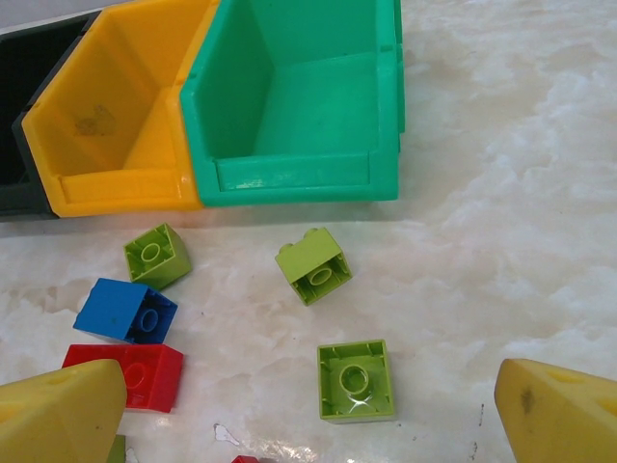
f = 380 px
The camera sees the point at column 27, row 316 at a depth of 10.6 inches.
The camera sees the point at column 254, row 151 at a depth of 11.3 inches.
From the look of it, the point at column 258, row 356 is 8.2 inches from the camera.
The depth at the point at column 209, row 236 is 10.3 inches.
The camera sees the point at column 35, row 422 at a depth of 2.5 inches.
From where the picture was taken, the point at column 58, row 125 is about 10.5 inches away.
The point at column 189, row 220 sits 10.8 inches from the camera.
